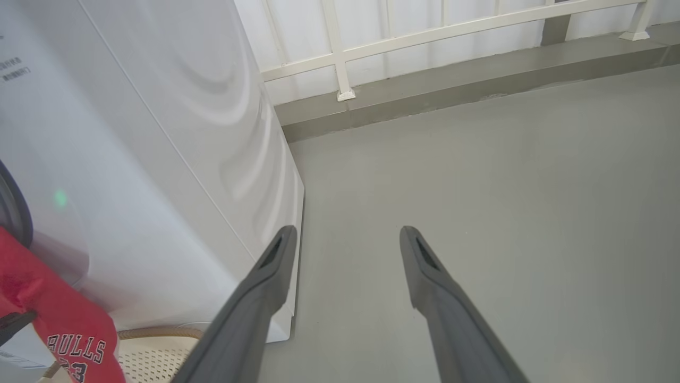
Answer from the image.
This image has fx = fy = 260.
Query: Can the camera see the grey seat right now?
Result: no
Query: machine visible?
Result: yes
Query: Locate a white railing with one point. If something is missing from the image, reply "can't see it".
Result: x=425, y=36
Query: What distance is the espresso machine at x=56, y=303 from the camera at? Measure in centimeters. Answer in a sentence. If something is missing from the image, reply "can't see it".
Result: can't see it
